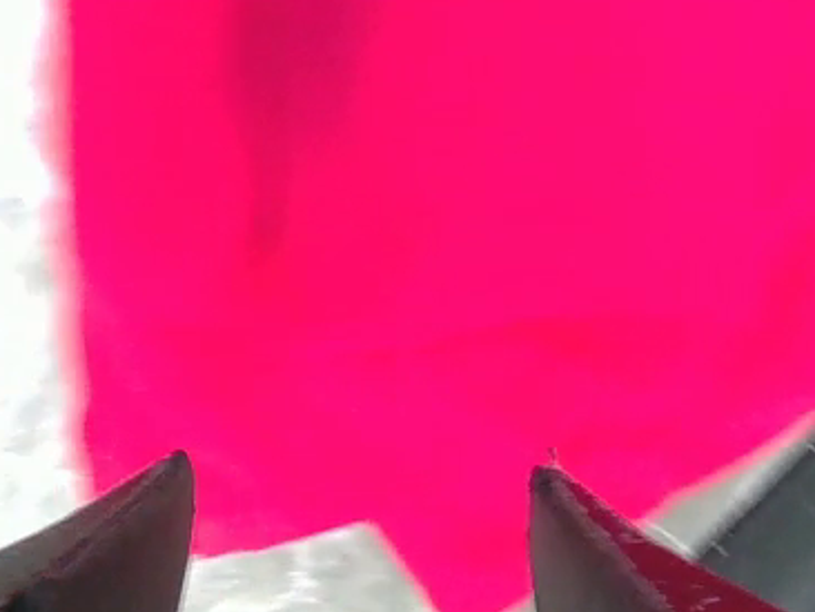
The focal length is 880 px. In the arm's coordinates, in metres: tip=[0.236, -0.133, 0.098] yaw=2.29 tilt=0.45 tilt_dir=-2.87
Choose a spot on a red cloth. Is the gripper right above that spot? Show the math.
Red cloth: at (488, 159)
Where the gripper would land: (307, 299)
Offset right in the picture ≈ 0.047 m
Offset up in the picture ≈ 0.034 m
Picture right, in the arm's axes = (cos(yaw), sin(yaw)) = (cos(2.29), sin(2.29)) = (-0.659, 0.752)
Picture up, in the arm's axes = (-sin(yaw), cos(yaw)) = (-0.752, -0.659)
Move = offset right × picture right + offset up × picture up = 0.047 × (-0.659, 0.752) + 0.034 × (-0.752, -0.659) = (-0.057, 0.013) m
New position = tip + move = (0.236, -0.133) + (-0.057, 0.013) = (0.179, -0.120) m
Distance to move = √((-0.057)² + 0.013²) = 0.058 m
Lined up (within 0.02 m)? 0.058 ≥ 0.02, so no
